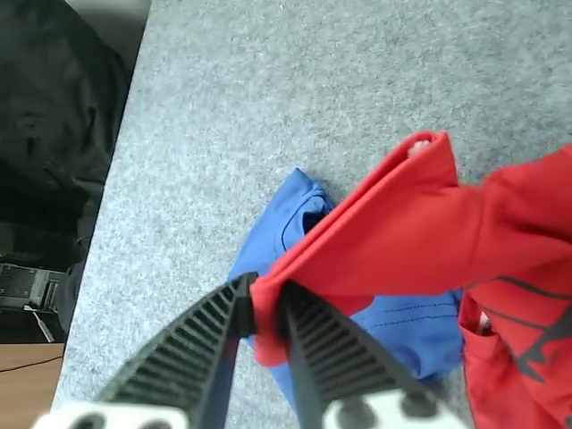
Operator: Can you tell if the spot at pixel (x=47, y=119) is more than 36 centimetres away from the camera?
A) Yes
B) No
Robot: A
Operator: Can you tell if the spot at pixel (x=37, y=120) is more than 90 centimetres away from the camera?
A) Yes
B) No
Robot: B
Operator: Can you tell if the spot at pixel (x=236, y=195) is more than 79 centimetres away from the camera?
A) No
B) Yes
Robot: A
